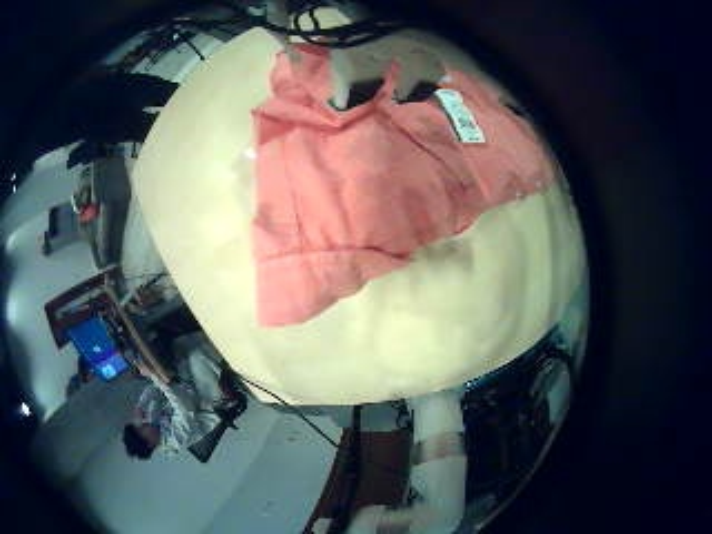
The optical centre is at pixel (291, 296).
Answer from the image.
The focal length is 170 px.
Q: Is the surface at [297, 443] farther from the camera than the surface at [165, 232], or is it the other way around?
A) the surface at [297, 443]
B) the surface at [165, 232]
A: A) the surface at [297, 443]
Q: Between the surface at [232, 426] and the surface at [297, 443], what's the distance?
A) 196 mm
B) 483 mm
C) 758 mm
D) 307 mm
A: C) 758 mm
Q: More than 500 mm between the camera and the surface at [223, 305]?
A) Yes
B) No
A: B) No
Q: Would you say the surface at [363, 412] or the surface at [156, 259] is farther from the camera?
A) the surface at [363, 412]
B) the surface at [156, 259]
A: B) the surface at [156, 259]
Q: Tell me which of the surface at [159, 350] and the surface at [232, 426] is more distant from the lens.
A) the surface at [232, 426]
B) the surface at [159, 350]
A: B) the surface at [159, 350]
